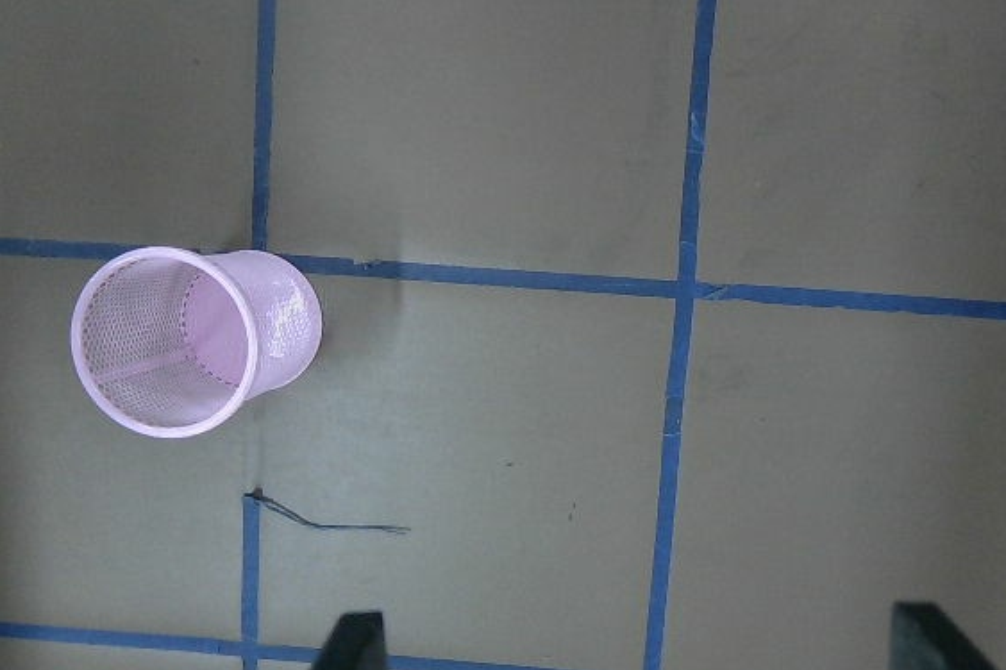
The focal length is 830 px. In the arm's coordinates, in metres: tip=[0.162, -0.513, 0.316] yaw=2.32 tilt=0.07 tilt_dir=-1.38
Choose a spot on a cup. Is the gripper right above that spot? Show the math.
Cup: pixel (190, 338)
Where the gripper would land: (625, 393)
Error right in the image ≈ -0.255 m
Error up in the image ≈ 0.035 m
Image right, in the arm's axes = (cos(yaw), sin(yaw)) = (cos(2.32), sin(2.32)) = (-0.681, 0.732)
Image up, in the arm's axes = (-sin(yaw), cos(yaw)) = (-0.732, -0.681)
Move = error right × image right + error up × image up = -0.255 × (-0.681, 0.732) + 0.035 × (-0.732, -0.681) = (0.148, -0.210) m
New position = tip + move = (0.162, -0.513) + (0.148, -0.210) = (0.310, -0.723) m
Length of the move = √(0.148² + (-0.210)²) = 0.257 m
Lined up (within 0.02 m)? 0.257 ≥ 0.02, so no
